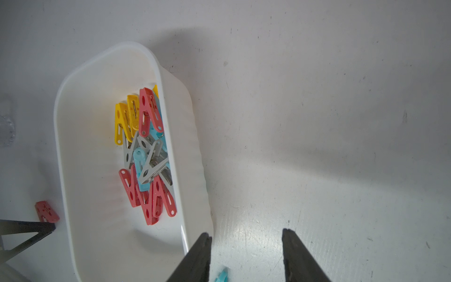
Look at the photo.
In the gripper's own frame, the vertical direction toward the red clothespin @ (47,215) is down.
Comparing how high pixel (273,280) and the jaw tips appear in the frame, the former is lower.
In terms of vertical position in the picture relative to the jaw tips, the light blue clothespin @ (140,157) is further up.
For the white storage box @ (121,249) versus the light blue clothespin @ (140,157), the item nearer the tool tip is the light blue clothespin.
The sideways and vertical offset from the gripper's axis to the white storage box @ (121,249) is 0.147 m to the left and 0.119 m down.
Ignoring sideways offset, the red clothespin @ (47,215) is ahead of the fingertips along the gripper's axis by 0.137 m.
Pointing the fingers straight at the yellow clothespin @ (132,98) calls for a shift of 0.137 m to the left and 0.044 m up.
